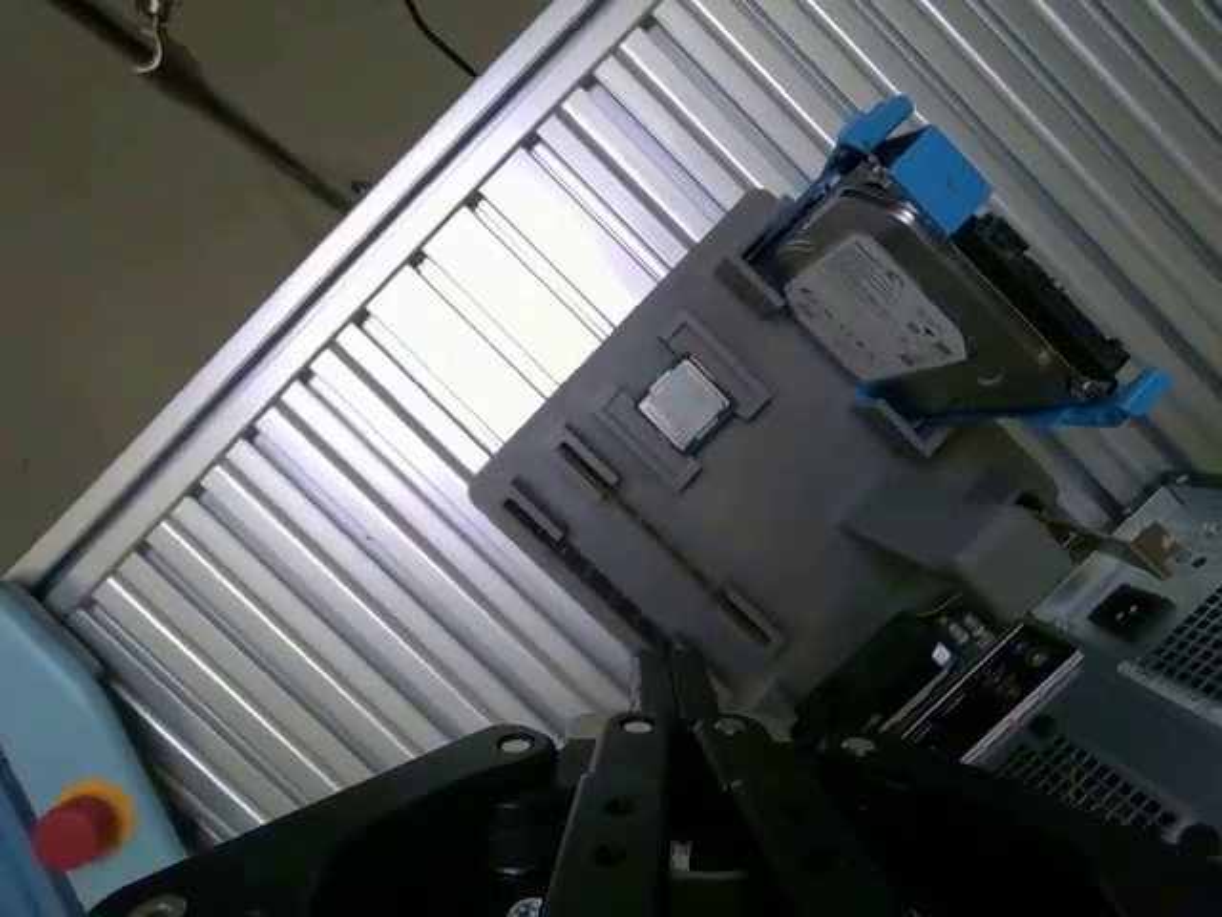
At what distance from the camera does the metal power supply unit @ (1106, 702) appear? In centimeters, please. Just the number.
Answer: 29.5
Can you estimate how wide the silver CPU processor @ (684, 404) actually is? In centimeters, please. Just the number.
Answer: 3.4
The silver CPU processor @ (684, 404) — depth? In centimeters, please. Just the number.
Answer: 35.2
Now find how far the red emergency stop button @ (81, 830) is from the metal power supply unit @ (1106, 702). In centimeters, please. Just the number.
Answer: 43.6
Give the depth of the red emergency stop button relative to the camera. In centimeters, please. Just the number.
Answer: 33.0
